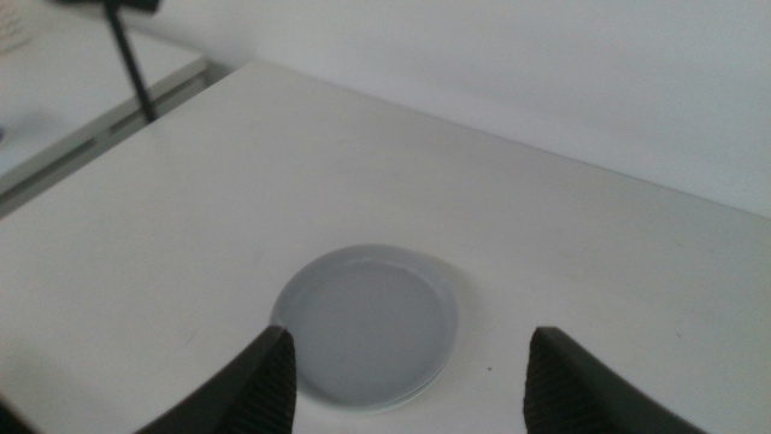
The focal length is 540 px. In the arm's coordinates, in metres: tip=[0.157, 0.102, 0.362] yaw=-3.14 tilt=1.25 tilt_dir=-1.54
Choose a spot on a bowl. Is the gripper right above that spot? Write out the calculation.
Bowl: pixel (366, 324)
Where the gripper would land: below the picture
Error right in the picture ≈ -0.054 m
Error up in the picture ≈ 0.285 m
Picture right, in the arm's axes = (cos(yaw), sin(yaw)) = (cos(-3.14), sin(-3.14)) = (-1.000, -0.002)
Picture up, in the arm's axes = (-sin(yaw), cos(yaw)) = (0.002, -1.000)
Move = error right × picture right + error up × picture up = -0.054 × (-1.000, -0.002) + 0.285 × (0.002, -1.000) = (0.055, -0.285) m
New position = tip + move = (0.157, 0.102) + (0.055, -0.285) = (0.212, -0.183) m
Length of the move = √(0.055² + (-0.285)²) = 0.290 m
Lined up (within 0.02 m)? 0.290 ≥ 0.02, so no
